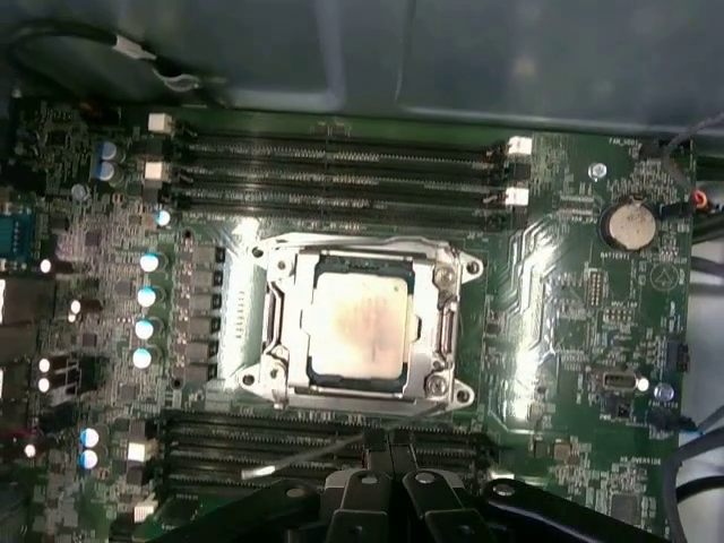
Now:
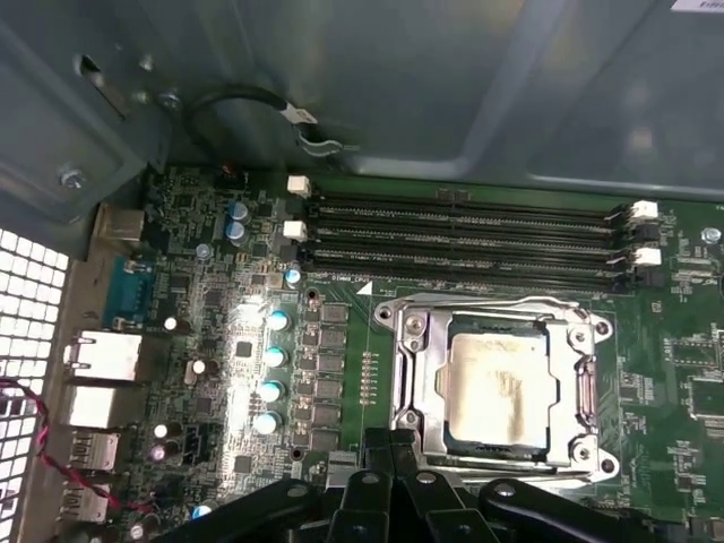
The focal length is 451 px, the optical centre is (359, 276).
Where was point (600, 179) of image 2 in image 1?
[482, 111]
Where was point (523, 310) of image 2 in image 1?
[393, 250]
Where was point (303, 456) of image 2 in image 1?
[183, 385]
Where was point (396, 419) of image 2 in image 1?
[265, 352]
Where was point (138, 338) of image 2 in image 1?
[3, 285]
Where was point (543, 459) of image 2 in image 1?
[399, 391]
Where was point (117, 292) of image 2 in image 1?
out of view
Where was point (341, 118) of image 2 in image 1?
[184, 52]
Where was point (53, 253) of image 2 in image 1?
out of view
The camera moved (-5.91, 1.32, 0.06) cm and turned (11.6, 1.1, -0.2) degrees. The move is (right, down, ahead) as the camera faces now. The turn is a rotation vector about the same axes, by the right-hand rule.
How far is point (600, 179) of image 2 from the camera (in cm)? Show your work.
In image 1: (482, 111)
Lens distortion: small
With the camera's turn undone = (482, 111) rotated by (-11.6, -1.1, 0.2) degrees = (467, 210)
Parallax in x = 467 - 600 = -133 px
Pixels from centre = 467 - 359 = 108 px
Depth = (focal length * move right - pixels from centre * move ahead) / parallax = (451 * (-5.91) - 108 * 0.06) / (-133) = (-2665.41 - 6.48) / (-133) = -2671.89 / (-133) = 20.1 cm
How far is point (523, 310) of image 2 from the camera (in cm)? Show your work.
In image 1: (393, 250)
Lens distortion: small
With the camera's turn undone = (393, 250) rotated by (-11.6, -1.1, 0.2) degrees = (384, 342)
Parallax in x = 384 - 523 = -139 px
Pixels from centre = 384 - 359 = 25 px
Depth = (focal length * move right - pixels from centre * move ahead) / parallax = (451 * (-5.91) - 25 * 0.06) / (-139) = (-2665.41 - 1.5) / (-139) = -2666.91 / (-139) = 19.2 cm
